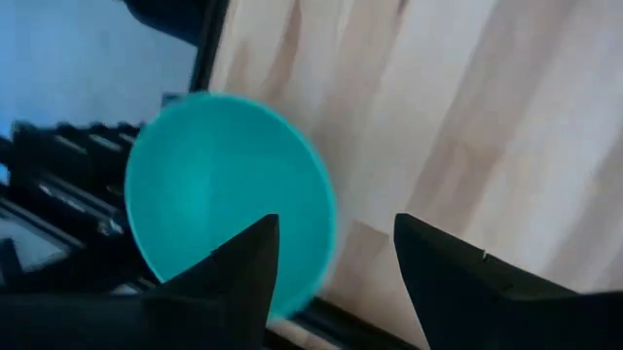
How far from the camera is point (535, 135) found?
197 millimetres

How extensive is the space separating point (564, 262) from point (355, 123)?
164 mm

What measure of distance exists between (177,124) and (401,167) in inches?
6.16

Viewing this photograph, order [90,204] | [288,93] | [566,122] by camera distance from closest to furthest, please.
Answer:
[566,122] < [288,93] < [90,204]

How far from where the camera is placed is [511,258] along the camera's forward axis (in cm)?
21.4

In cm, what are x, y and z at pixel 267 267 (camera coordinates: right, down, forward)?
(-1.1, 2.5, 8.3)

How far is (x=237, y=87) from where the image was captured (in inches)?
10.18

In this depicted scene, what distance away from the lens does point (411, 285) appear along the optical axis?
3.64 inches

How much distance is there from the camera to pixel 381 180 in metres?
0.233

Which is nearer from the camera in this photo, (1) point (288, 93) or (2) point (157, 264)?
(2) point (157, 264)

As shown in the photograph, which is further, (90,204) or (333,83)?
(90,204)

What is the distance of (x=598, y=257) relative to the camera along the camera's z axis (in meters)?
0.197

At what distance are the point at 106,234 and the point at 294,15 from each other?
26.1 centimetres

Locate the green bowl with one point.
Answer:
[229, 198]

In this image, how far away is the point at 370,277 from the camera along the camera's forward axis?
249mm

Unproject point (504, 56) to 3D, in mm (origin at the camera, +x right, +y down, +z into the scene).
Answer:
(122, -74, 196)

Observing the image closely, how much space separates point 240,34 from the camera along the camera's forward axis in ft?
0.819

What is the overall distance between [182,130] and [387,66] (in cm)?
14.7
